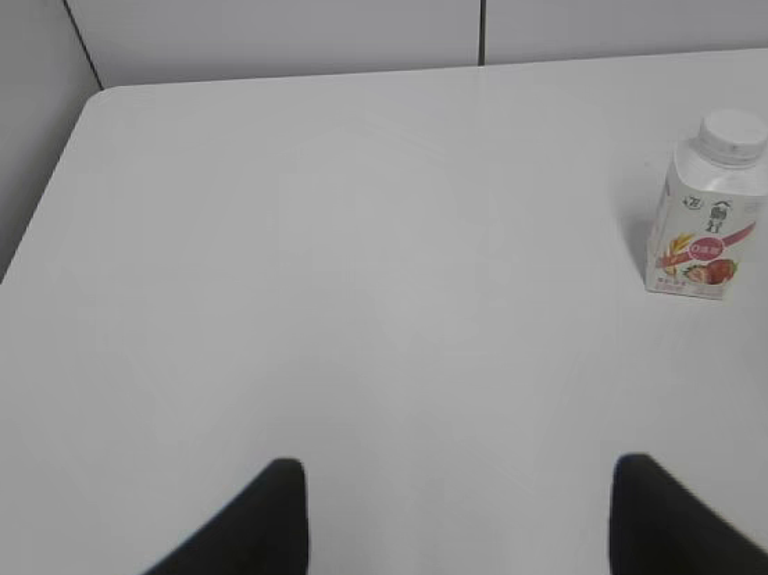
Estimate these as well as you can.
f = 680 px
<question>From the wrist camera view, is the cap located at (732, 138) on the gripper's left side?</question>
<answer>No</answer>
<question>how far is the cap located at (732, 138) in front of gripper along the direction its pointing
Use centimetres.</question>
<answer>Around 27.9cm</answer>
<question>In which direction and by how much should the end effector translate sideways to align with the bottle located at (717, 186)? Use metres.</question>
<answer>Right by 0.143m</answer>
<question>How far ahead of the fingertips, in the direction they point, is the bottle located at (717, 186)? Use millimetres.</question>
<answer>Around 272mm</answer>
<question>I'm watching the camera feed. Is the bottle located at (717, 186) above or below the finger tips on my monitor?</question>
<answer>Above</answer>
